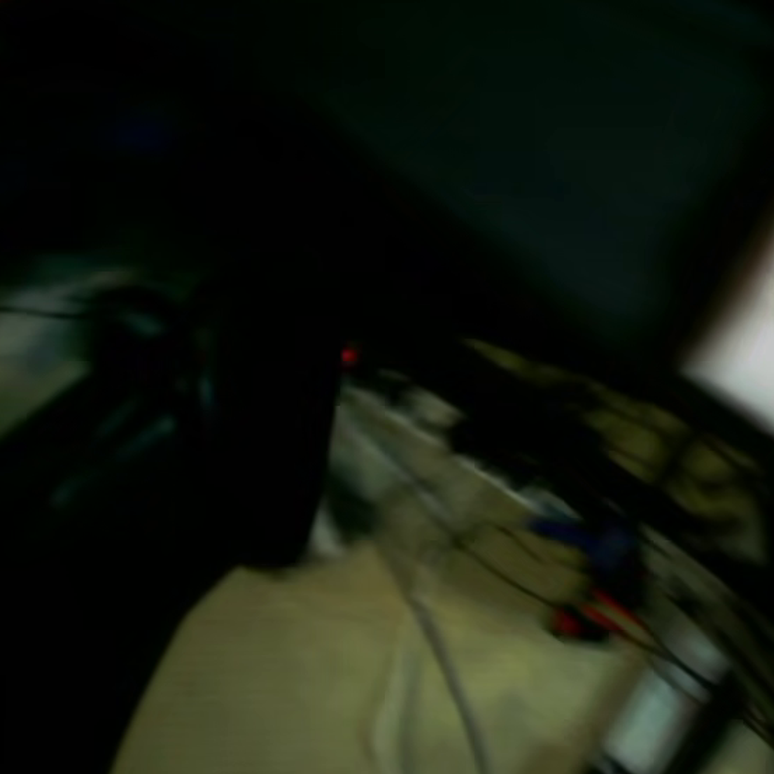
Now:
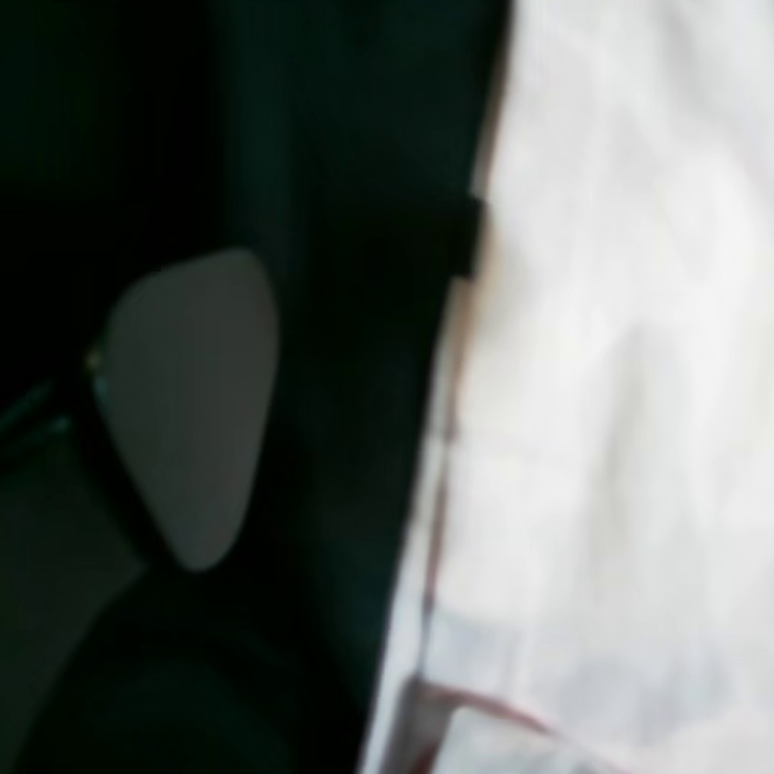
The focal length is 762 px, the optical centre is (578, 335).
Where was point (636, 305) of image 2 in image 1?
out of view
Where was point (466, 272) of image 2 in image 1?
out of view
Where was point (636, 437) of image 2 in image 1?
out of view
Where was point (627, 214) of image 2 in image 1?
out of view
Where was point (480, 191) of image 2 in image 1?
out of view
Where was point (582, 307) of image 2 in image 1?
out of view
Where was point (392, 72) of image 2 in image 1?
out of view
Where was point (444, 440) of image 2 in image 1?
out of view
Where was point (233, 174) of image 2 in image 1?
out of view
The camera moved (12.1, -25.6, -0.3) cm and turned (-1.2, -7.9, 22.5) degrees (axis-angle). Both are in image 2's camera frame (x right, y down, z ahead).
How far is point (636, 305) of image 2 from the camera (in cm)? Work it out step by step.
In image 1: out of view, so can't triangulate
Depth by eye ~ 18.4 cm
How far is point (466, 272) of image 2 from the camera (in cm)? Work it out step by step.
In image 1: out of view, so can't triangulate
Depth by eye ~ 18.5 cm
